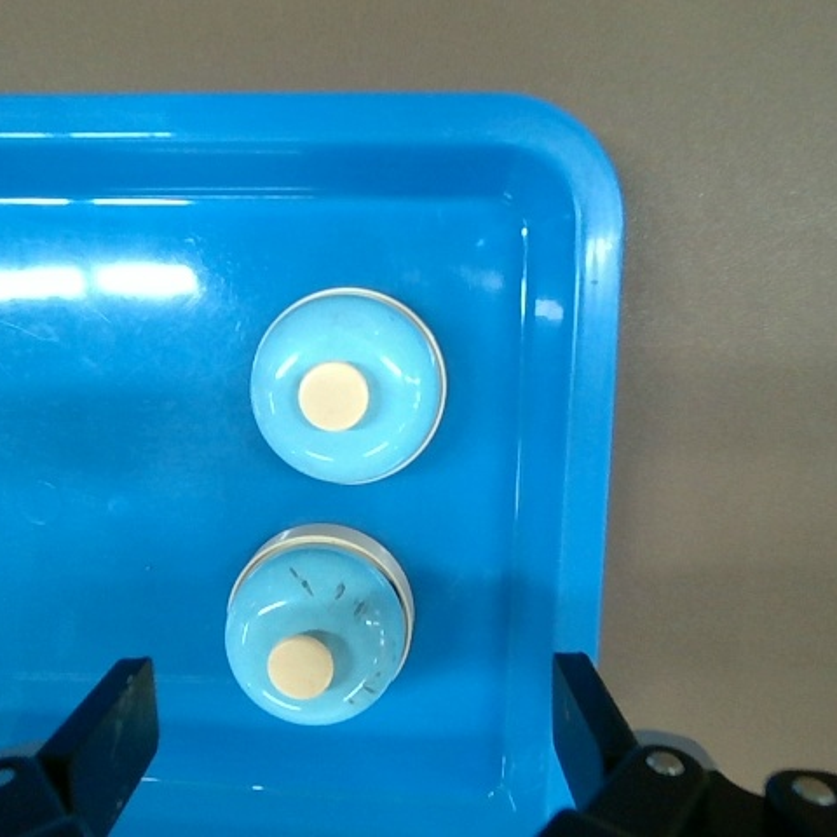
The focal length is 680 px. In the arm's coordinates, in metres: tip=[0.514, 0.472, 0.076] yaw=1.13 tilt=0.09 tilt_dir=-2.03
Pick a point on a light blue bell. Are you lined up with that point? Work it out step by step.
Light blue bell: pixel (316, 625)
Going straight down, the gripper lands at: (376, 596)
Error right in the picture ~ -0.017 m
Error up in the picture ~ -0.006 m
Picture right, in the arm's axes = (cos(yaw), sin(yaw)) = (cos(1.13), sin(1.13)) = (0.427, 0.904)
Picture up, in the arm's axes = (-sin(yaw), cos(yaw)) = (-0.904, 0.427)
Move = error right * picture right + error up * picture up = -0.017 * (0.427, 0.904) + (-0.006) * (-0.904, 0.427) = (-0.002, -0.018) m
New position = tip + move = (0.514, 0.472) + (-0.002, -0.018) = (0.512, 0.454) m
Length of the move = sqrt((-0.002)**2 + (-0.018)**2) = 0.018 m
Lined up (within 0.02 m)? 0.018 < 0.02, so yes
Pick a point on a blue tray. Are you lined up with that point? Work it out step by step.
Blue tray: pixel (578, 349)
Going straight down, the gripper lands at: (376, 596)
Error right in the picture ~ 0.059 m
Error up in the picture ~ 0.076 m
Picture right, in the arm's axes = (cos(yaw), sin(yaw)) = (cos(1.13), sin(1.13)) = (0.427, 0.904)
Picture up, in the arm's axes = (-sin(yaw), cos(yaw)) = (-0.904, 0.427)
Move = error right * picture right + error up * picture up = 0.059 * (0.427, 0.904) + 0.076 * (-0.904, 0.427) = (-0.044, 0.086) m
New position = tip + move = (0.514, 0.472) + (-0.044, 0.086) = (0.470, 0.558) m
Length of the move = sqrt((-0.044)**2 + 0.086**2) = 0.097 m
Lined up (within 0.02 m)? 0.097 >= 0.02, so no
